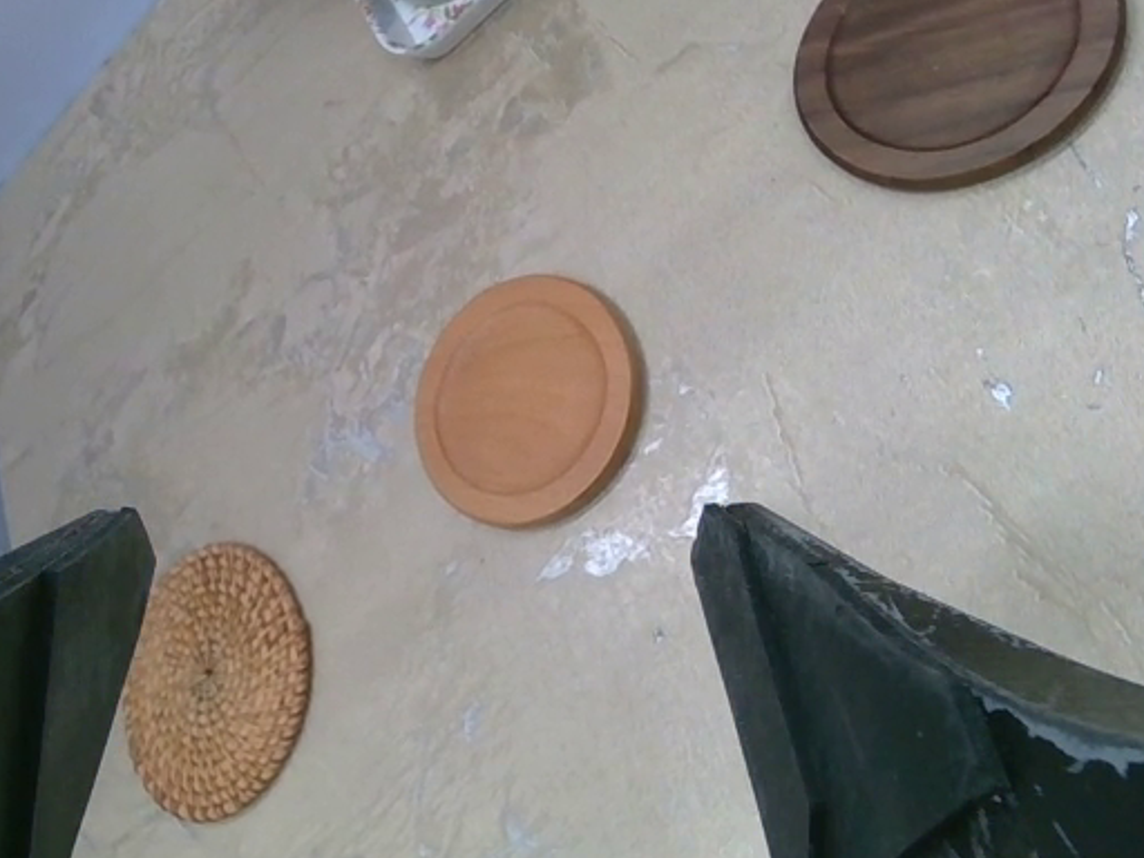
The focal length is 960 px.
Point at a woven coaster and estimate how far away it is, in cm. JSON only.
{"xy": [215, 693], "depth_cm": 38.3}
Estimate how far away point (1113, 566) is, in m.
0.231
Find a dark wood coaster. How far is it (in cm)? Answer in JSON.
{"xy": [959, 50], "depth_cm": 28.1}
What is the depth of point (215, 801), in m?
0.368
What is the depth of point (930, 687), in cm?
7.8
